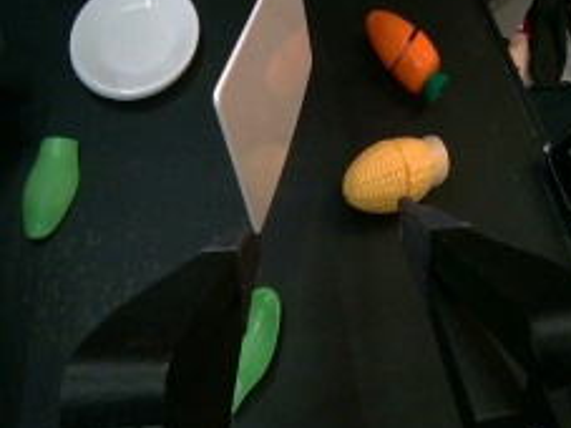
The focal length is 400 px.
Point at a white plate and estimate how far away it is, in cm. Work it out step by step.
Location: (132, 39)
Edges: (71, 39), (197, 39)
Apparent size = 197 - 71 = 126 px
Physical size: about 9.9 cm
Distance from the camera = focal length * physical size / apparent size = 400 * 9.9 / 126 = 31.4 cm
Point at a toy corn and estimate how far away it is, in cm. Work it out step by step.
Location: (388, 172)
Edges: (346, 194), (445, 150)
Apparent size = sqrt((445 - 346)^2 + (194 - 150)^2) = 108 px
Physical size: about 7.9 cm
Distance from the camera = focal length * physical size / apparent size = 400 * 7.9 / 108 = 29.3 cm
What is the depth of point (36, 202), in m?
0.261
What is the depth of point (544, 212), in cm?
31.5
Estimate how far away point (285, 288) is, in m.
0.268
